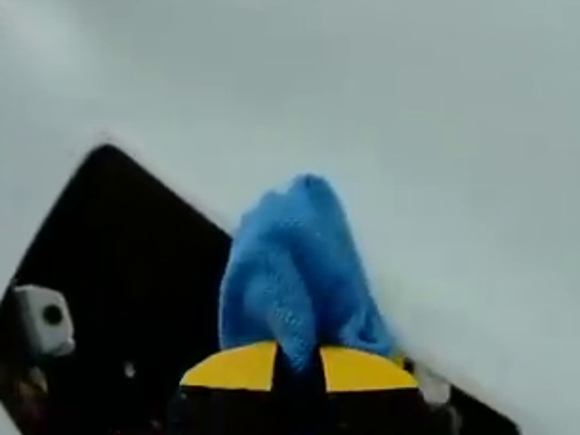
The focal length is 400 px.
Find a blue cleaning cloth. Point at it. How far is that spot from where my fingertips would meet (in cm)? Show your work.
Where the fingertips would meet: pixel (311, 329), depth ~ 12.8 cm
Blue cleaning cloth: pixel (296, 290), depth ~ 11.5 cm
Forward = object depth - fingertip depth = 11.5 - 12.8 = -1.3 cm
Right of the fingertips ~ -0.6 cm
Down from the fingertips ~ -1.8 cm
Total distance = sqrt(forward**2 + right**2 + down**2) = sqrt((-1.3)**2 + (-0.6)**2 + (-1.8)**2) = 2.3 cm
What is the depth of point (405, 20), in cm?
17.1
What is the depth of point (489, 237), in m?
0.13
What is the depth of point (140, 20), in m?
0.22
